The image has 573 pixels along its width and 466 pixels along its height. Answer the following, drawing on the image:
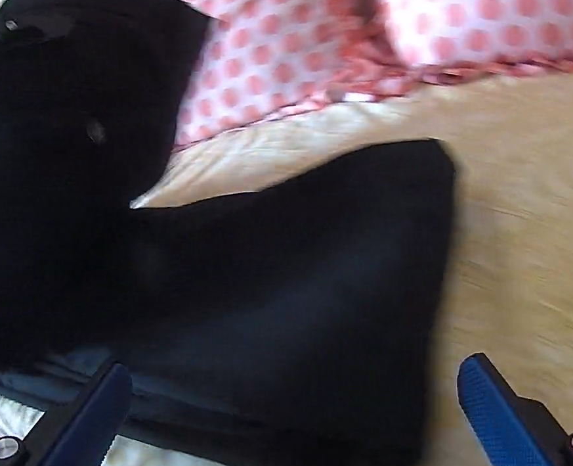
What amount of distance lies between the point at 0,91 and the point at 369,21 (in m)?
0.494

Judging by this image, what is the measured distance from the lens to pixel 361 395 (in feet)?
0.457

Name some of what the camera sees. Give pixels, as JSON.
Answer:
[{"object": "pants", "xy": [264, 292]}]

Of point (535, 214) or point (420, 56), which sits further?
point (420, 56)

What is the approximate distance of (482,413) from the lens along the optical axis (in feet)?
0.290

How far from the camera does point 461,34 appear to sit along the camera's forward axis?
1.280 ft

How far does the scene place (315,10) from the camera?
0.474 metres

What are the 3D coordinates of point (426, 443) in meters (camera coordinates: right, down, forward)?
(0.049, 0.074, 0.124)

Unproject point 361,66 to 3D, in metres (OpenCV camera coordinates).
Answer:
(0.091, -0.206, 0.466)

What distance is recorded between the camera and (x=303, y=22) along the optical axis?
1.570 ft

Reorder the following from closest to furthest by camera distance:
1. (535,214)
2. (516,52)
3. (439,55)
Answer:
(535,214), (516,52), (439,55)

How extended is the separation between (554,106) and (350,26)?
0.299 m

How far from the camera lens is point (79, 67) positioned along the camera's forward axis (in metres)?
0.179

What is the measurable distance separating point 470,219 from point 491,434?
0.509ft

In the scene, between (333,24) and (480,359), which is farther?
(333,24)

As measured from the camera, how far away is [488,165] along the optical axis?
25.2 cm

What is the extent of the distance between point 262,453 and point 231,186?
11.41 inches

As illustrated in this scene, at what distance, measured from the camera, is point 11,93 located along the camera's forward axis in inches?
6.17
